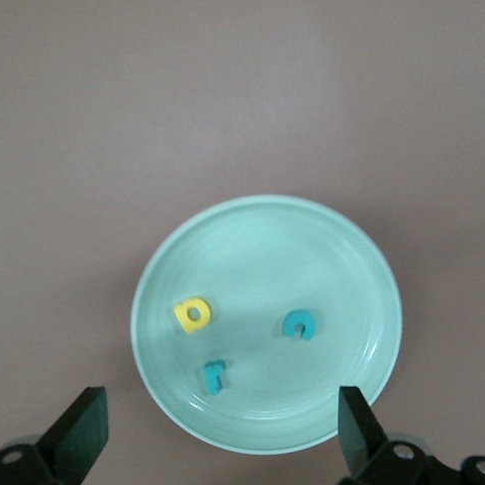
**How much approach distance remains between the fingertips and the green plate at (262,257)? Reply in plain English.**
The green plate at (262,257) lies ahead of the gripper tips, along the gripper axis, by 138 mm.

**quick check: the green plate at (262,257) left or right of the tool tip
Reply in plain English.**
To grasp the green plate at (262,257), the jaws have to slide right.

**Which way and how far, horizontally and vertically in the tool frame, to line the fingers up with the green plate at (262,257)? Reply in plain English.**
In the gripper's own frame, pointing the fingers straight at the green plate at (262,257) calls for a shift of 20 mm to the right and 43 mm up.

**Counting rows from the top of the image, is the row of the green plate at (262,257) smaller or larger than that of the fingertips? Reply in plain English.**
The row number is smaller for the green plate at (262,257).

